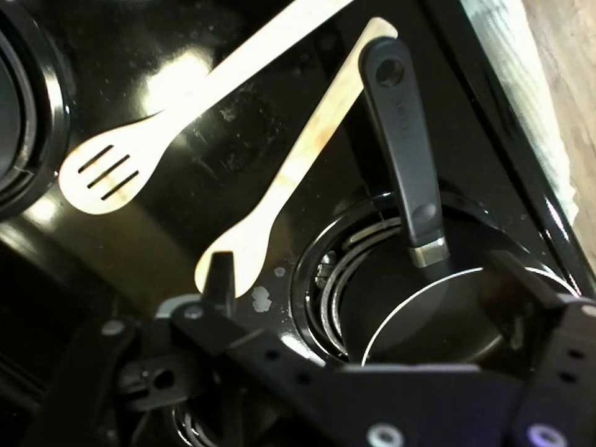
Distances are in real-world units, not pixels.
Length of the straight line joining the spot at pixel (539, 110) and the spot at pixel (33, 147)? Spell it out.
Forty-eight centimetres

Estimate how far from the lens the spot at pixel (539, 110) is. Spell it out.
Forty-eight centimetres

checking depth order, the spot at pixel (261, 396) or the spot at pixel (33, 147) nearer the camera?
The spot at pixel (261, 396)

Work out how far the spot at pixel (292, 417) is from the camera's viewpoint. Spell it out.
Eight centimetres

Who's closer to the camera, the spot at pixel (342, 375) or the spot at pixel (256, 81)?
The spot at pixel (342, 375)

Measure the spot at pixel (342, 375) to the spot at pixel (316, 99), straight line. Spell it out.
Thirty-three centimetres

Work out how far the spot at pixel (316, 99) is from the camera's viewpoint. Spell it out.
Thirty-eight centimetres

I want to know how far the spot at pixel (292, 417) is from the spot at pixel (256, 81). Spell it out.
Thirty-three centimetres

